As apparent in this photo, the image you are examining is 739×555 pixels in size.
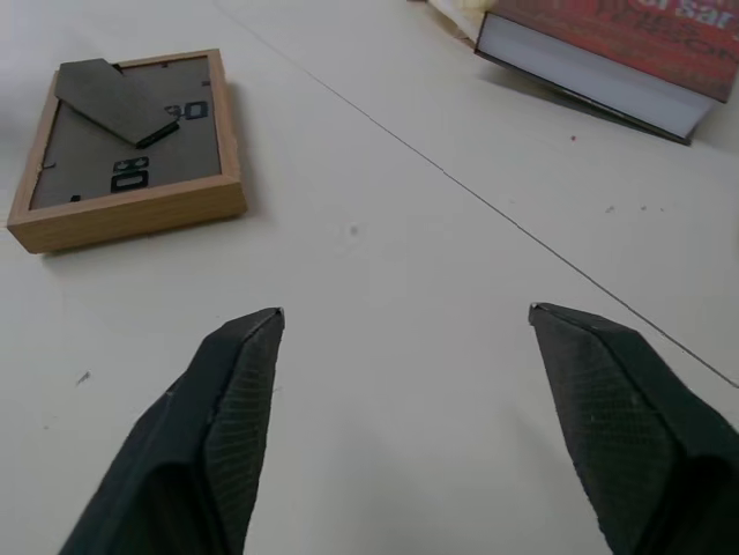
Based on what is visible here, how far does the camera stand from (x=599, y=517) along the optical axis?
75mm

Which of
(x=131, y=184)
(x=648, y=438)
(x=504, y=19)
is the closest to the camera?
(x=648, y=438)

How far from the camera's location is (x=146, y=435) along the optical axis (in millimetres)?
61

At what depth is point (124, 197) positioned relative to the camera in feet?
0.729

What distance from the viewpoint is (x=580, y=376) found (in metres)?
0.082

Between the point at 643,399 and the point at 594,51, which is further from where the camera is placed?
the point at 594,51

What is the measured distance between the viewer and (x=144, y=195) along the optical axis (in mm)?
223

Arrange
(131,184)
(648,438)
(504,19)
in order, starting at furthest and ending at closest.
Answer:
(504,19) > (131,184) > (648,438)

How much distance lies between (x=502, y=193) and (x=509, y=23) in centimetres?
13.8

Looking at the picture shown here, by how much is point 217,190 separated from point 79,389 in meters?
0.109

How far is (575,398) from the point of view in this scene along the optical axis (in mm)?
83

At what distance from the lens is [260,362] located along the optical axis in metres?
0.083

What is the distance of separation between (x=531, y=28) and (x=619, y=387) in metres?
0.312

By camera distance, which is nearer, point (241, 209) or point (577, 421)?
point (577, 421)

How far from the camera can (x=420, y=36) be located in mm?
394

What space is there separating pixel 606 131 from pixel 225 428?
0.332m

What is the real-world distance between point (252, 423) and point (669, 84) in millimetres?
333

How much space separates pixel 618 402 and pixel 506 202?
0.663 ft

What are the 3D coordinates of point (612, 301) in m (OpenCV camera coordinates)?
(0.116, 0.011, 0.211)

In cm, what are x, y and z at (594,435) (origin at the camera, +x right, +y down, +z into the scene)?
(3.9, 2.7, 7.6)

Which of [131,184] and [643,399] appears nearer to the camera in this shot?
[643,399]

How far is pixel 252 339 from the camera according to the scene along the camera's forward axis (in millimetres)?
80

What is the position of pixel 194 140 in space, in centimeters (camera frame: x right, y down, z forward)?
(-9.5, -7.7, 25.4)
